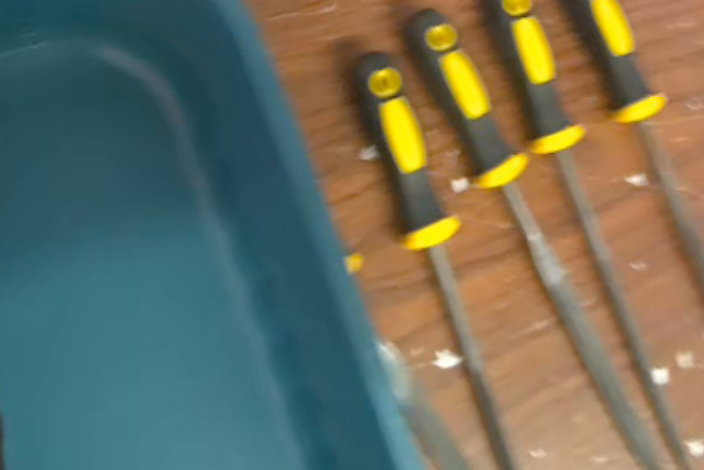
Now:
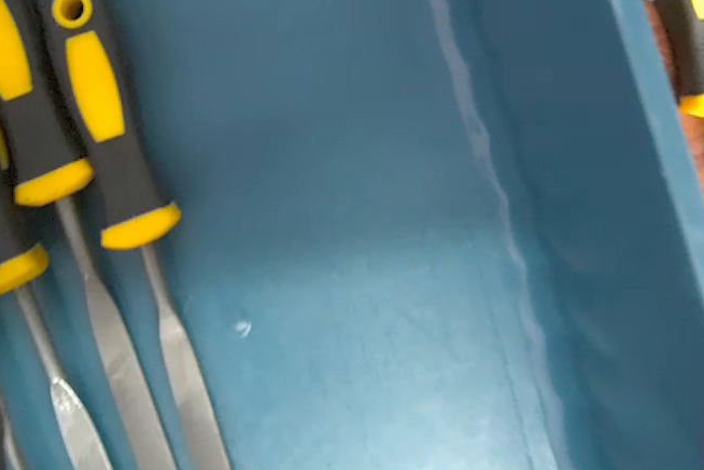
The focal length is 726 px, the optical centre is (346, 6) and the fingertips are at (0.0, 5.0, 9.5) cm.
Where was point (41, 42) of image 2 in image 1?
out of view
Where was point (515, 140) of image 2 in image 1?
[268, 293]
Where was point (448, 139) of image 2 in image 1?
[212, 299]
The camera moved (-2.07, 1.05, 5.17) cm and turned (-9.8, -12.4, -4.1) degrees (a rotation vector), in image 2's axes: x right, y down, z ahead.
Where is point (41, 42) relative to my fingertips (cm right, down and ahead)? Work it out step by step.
In image 1: out of view, so can't triangulate
Estimated depth ≈ 16.3 cm
Right of the camera = (x − centre x) × depth / focal length = (41 − 346) × 16.3 / 726 = -6.8 cm
Down from the camera = (y − centre y) × depth / focal length = (42 − 6) × 16.3 / 726 = 0.8 cm
From the fingertips = (right, down, depth) − fingertips = (-6.8, 0.8, 16.3) − (0.0, 5.0, 9.5) = (-6.8, -4.2, 6.8) cm
Would the fingertips close on that exact spot? no
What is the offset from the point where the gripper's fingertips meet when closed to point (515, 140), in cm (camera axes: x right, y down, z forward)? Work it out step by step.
In image 1: (268, 293)
Lens distortion: small
Corrected for the turn = (268, 293) rotated by (9.8, 12.4, 4.1) degrees = (411, 156)
Parallax in x = 411 − 515 = -104 px
Pixels from centre = 411 − 346 = 65 px
Depth = (focal length × move right − pixels from centre × move ahead) / parallax = (726 × (-2.07) − 65 × 5.17) / (-104) = (-1502.82 − 336.05) / (-104) = -1838.87 / (-104) = 17.7 cm
Right of the camera ≈ 4.1 cm
Down from the camera ≈ 3.0 cm
From the fingertips = (right, down, depth) − fingertips = (4.1, 3.0, 17.7) − (0.0, 5.0, 9.5) = (4.1, -2.0, 8.2) cm
Would the fingertips close on that exact spot? no
